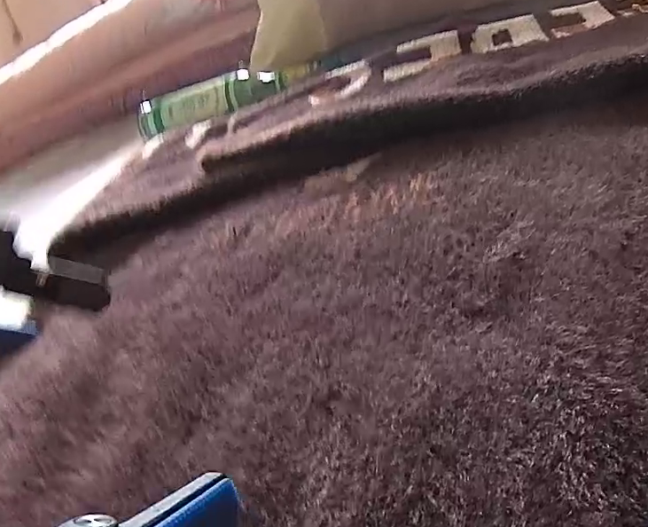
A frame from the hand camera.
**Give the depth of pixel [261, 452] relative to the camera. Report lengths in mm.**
The distance between the lens and pixel [261, 452] is 191 mm.

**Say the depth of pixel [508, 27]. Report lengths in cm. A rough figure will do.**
Seen from the camera, pixel [508, 27] lies at a depth of 44 cm.

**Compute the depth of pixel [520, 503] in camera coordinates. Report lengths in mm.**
From the viewpoint of this photo, pixel [520, 503] is 138 mm away.

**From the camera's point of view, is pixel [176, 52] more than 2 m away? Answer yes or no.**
No

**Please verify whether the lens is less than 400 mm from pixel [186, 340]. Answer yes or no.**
Yes

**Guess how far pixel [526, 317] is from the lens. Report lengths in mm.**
Pixel [526, 317] has a depth from the camera of 196 mm.

